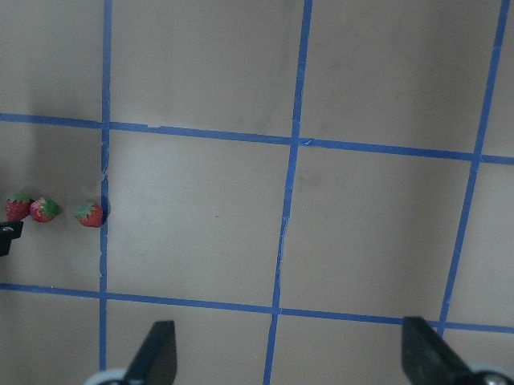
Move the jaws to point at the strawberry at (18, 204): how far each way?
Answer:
32.0 cm left / 1.2 cm up
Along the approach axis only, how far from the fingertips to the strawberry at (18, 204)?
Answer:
about 31.3 cm
